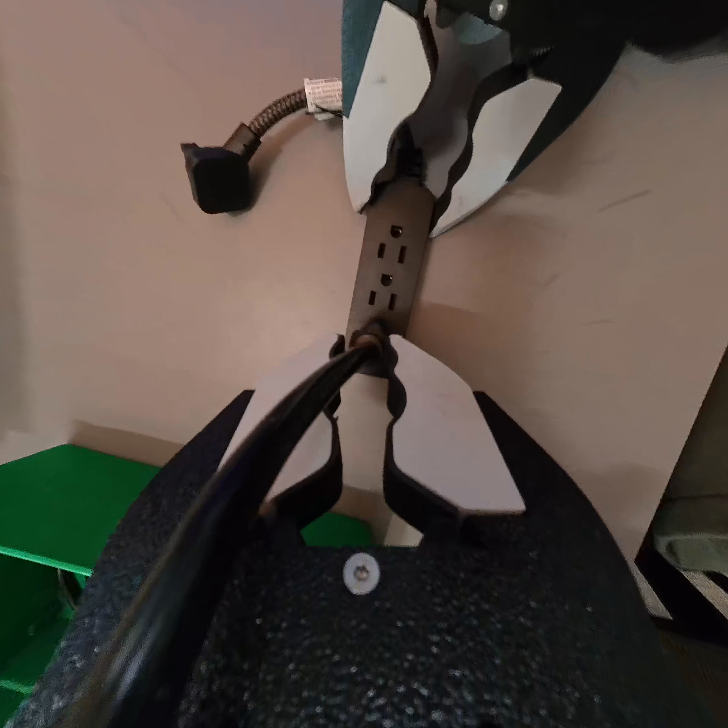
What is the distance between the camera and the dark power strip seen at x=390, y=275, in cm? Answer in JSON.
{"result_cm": 19.3}
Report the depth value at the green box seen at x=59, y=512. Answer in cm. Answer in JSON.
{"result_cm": 18.4}
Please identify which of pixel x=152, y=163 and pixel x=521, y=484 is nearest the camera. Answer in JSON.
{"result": "pixel x=521, y=484"}
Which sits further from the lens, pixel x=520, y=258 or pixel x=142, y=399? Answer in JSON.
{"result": "pixel x=142, y=399"}
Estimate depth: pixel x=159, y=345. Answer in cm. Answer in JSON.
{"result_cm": 23.5}
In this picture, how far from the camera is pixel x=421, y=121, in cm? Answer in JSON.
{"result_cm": 19.2}
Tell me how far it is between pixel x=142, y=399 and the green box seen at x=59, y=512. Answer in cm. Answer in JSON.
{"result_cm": 8.7}
